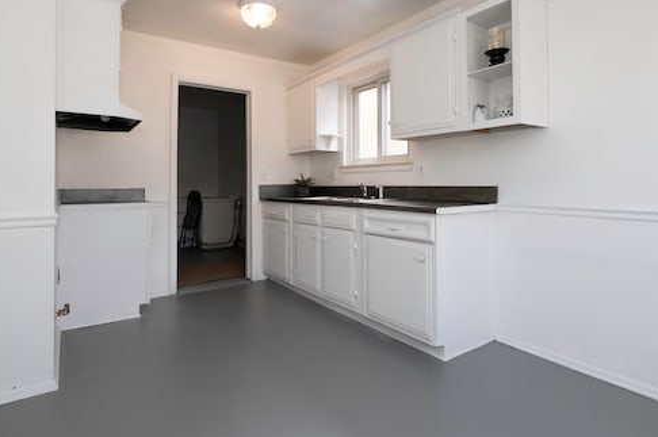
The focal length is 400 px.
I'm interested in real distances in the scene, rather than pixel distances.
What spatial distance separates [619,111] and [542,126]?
0.39m

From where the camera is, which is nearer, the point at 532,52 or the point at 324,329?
the point at 532,52

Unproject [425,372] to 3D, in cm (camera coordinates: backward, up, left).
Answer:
(-219, -85, -53)

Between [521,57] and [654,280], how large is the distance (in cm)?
136

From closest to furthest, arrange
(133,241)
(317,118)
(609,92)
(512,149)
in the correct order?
1. (609,92)
2. (512,149)
3. (133,241)
4. (317,118)

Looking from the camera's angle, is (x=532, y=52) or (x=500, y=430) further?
(x=532, y=52)

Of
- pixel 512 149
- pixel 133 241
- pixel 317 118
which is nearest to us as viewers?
pixel 512 149

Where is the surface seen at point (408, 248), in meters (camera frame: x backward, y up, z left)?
(-2.46, -0.18, -0.49)

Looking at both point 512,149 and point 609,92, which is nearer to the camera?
point 609,92

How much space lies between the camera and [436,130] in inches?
106

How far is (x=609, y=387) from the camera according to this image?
6.61 feet

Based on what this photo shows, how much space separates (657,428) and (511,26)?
88.4 inches

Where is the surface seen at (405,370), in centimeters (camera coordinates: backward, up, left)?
(-222, -85, -43)

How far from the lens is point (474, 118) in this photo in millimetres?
2562

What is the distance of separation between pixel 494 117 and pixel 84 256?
3.03m

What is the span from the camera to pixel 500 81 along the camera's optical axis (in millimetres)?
2607

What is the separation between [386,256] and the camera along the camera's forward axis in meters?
2.62

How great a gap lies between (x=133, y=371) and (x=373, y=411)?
1.35 metres

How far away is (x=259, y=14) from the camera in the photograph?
303 cm

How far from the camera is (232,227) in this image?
700 centimetres

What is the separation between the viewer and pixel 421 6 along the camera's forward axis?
314 cm

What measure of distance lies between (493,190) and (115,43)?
2.59 m

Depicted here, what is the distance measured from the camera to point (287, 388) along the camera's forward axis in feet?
6.63
